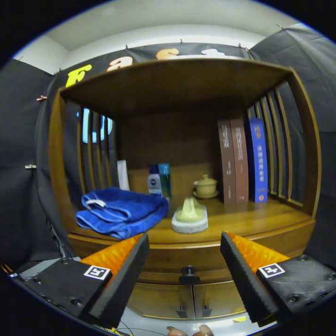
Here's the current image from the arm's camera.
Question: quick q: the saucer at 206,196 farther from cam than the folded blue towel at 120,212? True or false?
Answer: true

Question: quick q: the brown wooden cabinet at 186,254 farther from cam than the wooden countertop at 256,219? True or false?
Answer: false

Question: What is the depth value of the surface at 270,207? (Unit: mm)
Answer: about 301 millimetres

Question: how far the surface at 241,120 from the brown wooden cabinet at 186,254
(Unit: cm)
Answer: about 40.4 centimetres

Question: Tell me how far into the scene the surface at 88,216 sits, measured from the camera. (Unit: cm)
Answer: about 29.1 centimetres

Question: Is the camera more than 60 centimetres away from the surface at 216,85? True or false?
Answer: false

